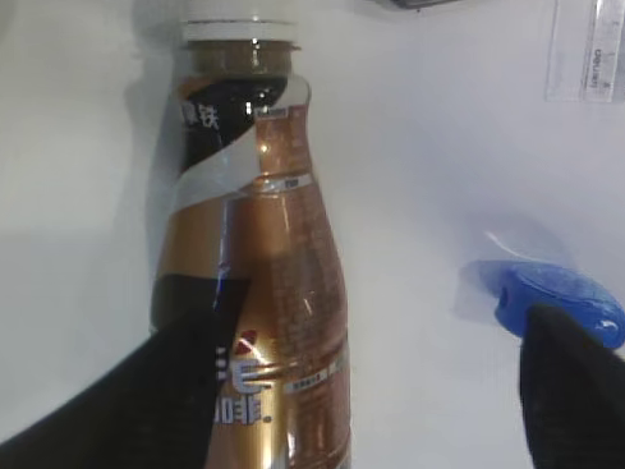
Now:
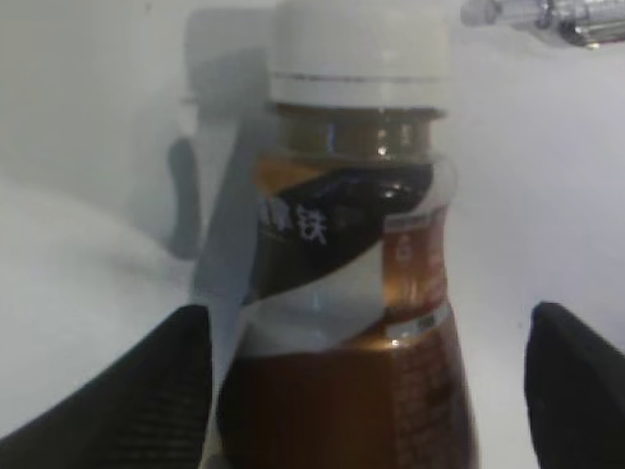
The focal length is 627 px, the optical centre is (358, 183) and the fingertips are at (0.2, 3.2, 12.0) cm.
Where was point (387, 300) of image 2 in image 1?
[259, 165]
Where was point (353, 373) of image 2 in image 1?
[239, 211]
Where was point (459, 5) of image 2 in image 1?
out of view
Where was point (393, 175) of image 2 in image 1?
[262, 83]
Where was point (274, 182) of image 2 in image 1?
[185, 91]
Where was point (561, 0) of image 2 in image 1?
out of view
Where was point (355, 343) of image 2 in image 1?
[238, 192]
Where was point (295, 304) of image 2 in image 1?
[202, 171]
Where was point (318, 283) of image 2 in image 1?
[215, 156]
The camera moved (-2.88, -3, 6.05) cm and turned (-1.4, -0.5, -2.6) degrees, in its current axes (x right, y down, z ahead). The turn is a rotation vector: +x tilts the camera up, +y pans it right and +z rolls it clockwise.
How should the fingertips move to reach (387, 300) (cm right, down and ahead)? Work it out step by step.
Same point in image 1: (259, 165)
Lens distortion: small
Corrected for the turn = (259, 165) rotated by (1.4, 0.5, 2.6) degrees = (266, 145)
Shift in y = 145 − 300 = -155 px
Pixels from centre = 145 − 183 = -38 px
Depth = (focal length × move down − pixels from centre × move ahead) / shift = (627 × (-3) − (-38) × 6.05) / (-155) = (-1881 − (-229.9)) / (-155) = -1651.1 / (-155) = 10.7 cm
Right of the camera = (x − centre x) × depth / focal length = (387 − 358) × 10.7 / 627 = 0.5 cm
Down from the camera = (y − centre y) × depth / focal length = (300 − 183) × 10.7 / 627 = 2.0 cm
Offset = (right, down, depth) − fingertips = (0.5, 2.0, 10.7) − (0.2, 3.2, 12.0) = (0.3, -1.2, -1.3) cm
Between the fingers? maybe
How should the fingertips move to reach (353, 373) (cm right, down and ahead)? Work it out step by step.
Same point in image 1: (239, 211)
Lens distortion: small
Corrected for the turn = (239, 211) rotated by (1.4, 0.5, 2.6) degrees = (244, 190)
Shift in y = 190 − 373 = -183 px
Pixels from centre = 190 − 183 = 7 px
Depth = (focal length × move down − pixels from centre × move ahead) / shift = (627 × (-3) − 7 × 6.05) / (-183) = (-1881 − 42.35) / (-183) = -1923.35 / (-183) = 10.5 cm
Right of the camera = (x − centre x) × depth / focal length = (353 − 358) × 10.5 / 627 = -0.1 cm
Down from the camera = (y − centre y) × depth / focal length = (373 − 183) × 10.5 / 627 = 3.2 cm
Offset = (right, down, depth) − fingertips = (-0.1, 3.2, 10.5) − (0.2, 3.2, 12.0) = (-0.3, 0.0, -1.5) cm
Between the fingers? yes
